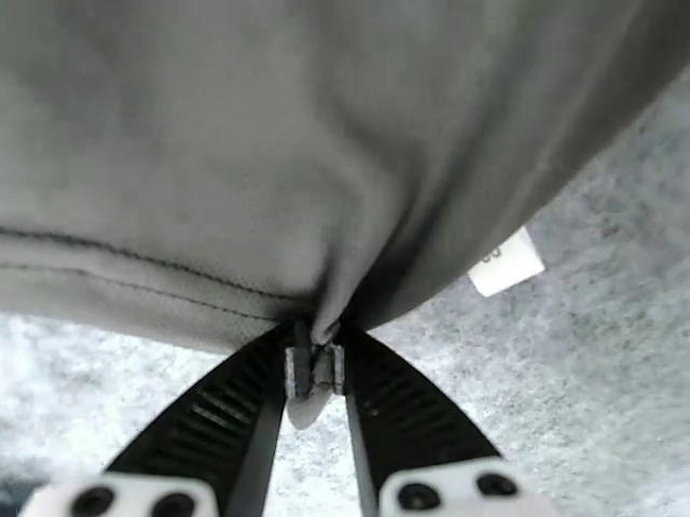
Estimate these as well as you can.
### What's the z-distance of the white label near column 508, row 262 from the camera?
11cm

